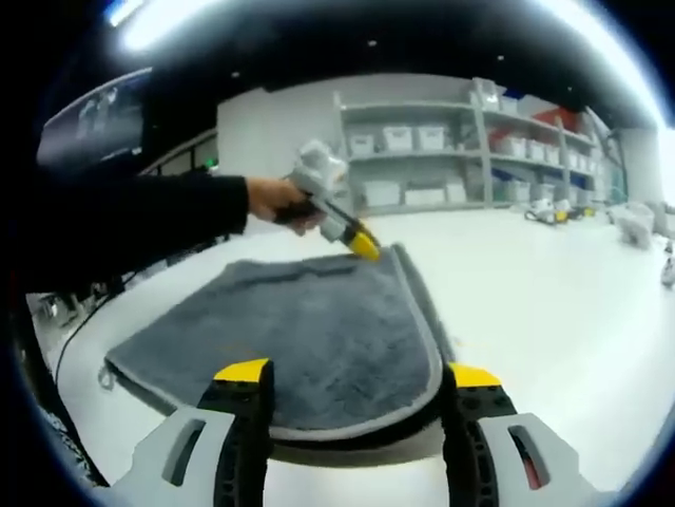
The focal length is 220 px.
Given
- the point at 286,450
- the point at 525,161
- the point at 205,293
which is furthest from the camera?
the point at 525,161

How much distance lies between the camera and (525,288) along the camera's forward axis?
225 mm

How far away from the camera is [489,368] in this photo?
132mm

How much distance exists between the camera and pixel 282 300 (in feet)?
0.904

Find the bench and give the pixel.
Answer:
(548, 306)

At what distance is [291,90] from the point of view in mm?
2575

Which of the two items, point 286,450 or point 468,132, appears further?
point 468,132

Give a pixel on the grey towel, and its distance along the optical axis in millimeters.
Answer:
[306,339], 192 millimeters

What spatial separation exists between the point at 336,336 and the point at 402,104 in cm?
259.8

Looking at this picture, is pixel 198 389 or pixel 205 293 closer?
pixel 198 389

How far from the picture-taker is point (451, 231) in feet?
1.944

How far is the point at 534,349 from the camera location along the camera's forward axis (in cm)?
13.1

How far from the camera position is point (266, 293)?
0.305m

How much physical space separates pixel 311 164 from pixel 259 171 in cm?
330.1

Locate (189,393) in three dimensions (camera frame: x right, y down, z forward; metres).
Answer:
(-0.134, 0.107, 0.125)

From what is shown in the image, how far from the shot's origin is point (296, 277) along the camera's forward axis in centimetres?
34.4

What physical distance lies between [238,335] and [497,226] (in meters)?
0.747

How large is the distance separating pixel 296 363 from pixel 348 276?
0.567 ft

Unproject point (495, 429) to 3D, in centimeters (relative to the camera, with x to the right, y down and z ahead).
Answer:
(5.1, 5.8, 5.0)
